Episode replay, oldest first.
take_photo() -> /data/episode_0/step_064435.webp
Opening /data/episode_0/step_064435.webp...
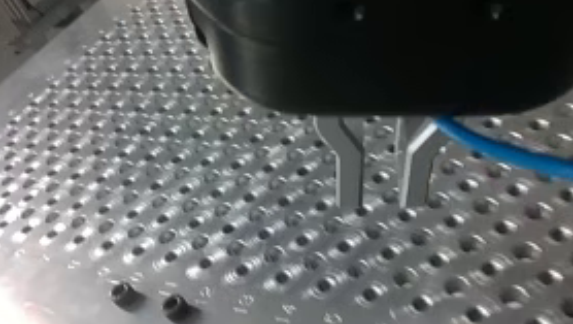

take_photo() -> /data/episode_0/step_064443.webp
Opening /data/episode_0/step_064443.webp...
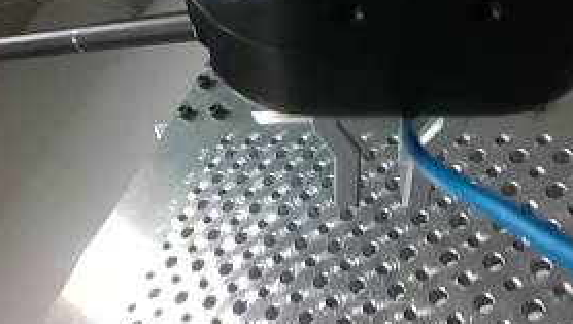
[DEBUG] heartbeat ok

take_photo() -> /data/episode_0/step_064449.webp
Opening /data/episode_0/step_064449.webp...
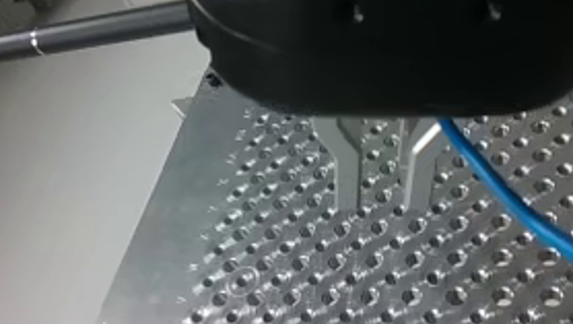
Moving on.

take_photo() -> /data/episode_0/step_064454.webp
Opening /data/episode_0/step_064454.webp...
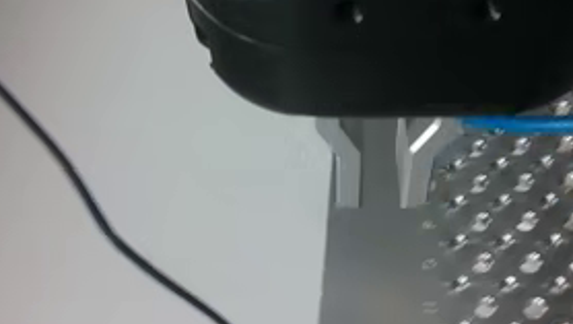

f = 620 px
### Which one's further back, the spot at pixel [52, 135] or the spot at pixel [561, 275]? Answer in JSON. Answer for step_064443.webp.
{"answer": "spot at pixel [52, 135]"}

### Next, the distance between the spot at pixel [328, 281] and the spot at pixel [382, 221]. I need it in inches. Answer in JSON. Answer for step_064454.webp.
{"answer_in": 1.5}

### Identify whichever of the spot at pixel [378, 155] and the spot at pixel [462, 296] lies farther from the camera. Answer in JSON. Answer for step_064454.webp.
{"answer": "spot at pixel [378, 155]"}

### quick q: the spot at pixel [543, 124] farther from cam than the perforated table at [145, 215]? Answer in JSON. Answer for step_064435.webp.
{"answer": false}

